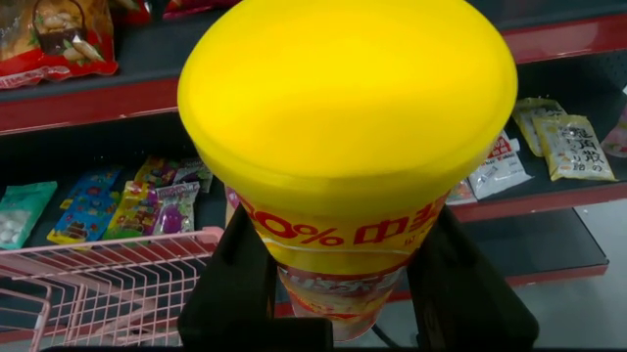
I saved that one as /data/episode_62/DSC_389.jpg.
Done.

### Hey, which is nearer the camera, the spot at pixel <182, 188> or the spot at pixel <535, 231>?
the spot at pixel <182, 188>

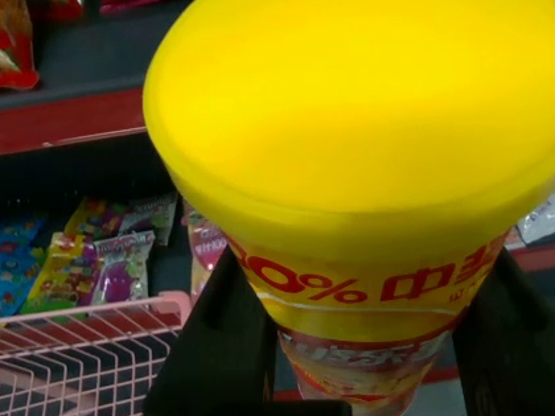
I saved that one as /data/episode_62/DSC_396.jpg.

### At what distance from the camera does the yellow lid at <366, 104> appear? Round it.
6 centimeters

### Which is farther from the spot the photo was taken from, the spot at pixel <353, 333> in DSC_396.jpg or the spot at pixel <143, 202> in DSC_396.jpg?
the spot at pixel <143, 202> in DSC_396.jpg

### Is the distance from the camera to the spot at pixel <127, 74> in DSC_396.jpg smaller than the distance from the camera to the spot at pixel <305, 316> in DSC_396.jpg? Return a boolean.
false

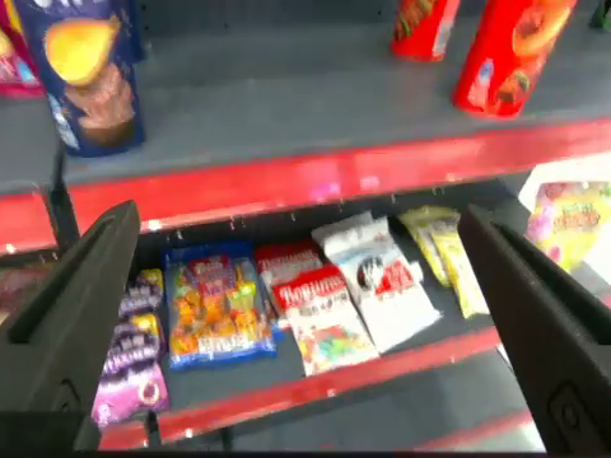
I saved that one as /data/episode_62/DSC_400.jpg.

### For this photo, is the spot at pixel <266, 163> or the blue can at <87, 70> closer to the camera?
the blue can at <87, 70>

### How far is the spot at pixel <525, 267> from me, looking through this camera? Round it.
10 centimeters

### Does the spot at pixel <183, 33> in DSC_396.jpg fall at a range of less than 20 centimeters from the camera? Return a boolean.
true

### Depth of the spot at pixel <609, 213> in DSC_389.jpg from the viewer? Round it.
116 centimeters

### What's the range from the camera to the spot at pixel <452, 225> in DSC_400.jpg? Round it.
89 centimeters

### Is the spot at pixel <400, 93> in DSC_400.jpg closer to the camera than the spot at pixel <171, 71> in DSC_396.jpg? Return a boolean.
false

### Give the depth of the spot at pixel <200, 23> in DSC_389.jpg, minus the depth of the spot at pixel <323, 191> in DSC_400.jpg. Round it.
14 centimeters

